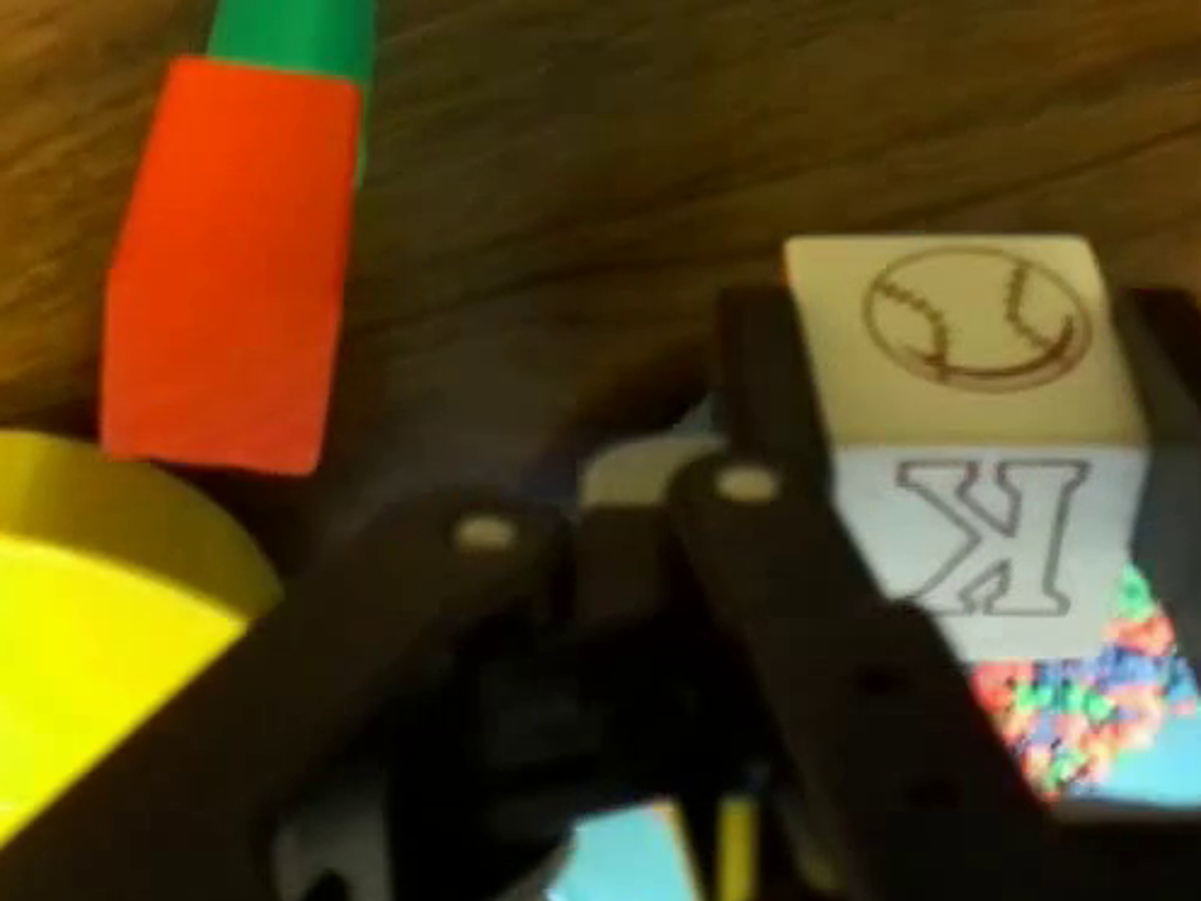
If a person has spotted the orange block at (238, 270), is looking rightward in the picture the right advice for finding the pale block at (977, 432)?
Yes

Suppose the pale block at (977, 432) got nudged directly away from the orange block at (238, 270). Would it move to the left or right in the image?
Right

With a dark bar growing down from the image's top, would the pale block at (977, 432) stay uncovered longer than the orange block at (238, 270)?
Yes

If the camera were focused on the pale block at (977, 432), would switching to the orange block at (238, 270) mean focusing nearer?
No

